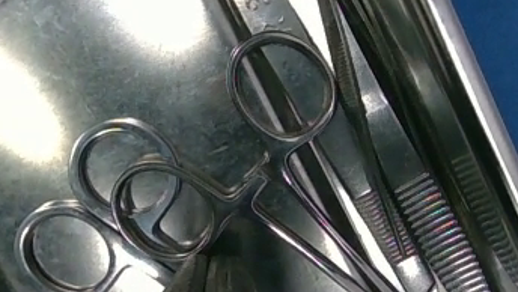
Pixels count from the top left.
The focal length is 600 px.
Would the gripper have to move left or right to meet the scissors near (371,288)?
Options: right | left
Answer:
right
